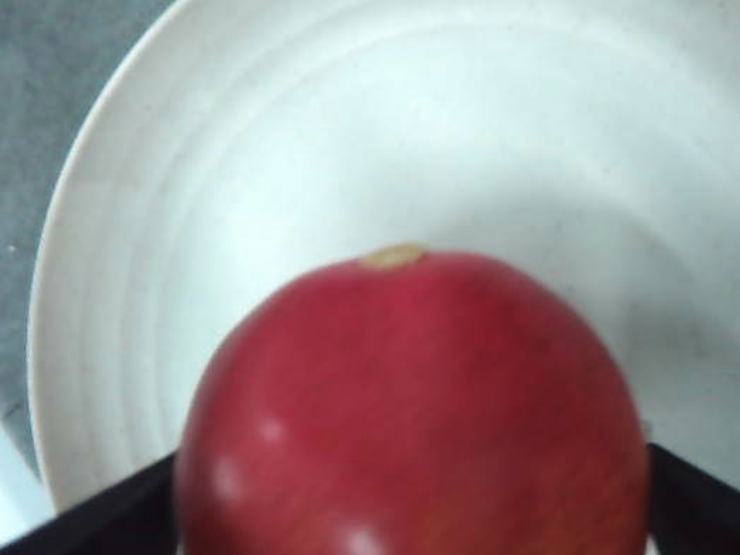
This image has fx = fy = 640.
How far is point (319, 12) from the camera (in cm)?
13.3
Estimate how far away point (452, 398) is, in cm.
8.1
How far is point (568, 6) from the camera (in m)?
0.122
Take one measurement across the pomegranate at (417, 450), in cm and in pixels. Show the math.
Actual size ~ 6.9 cm
Opposite edges: (180, 450), (646, 450)
Apparent size = 646 - 180 = 466 px
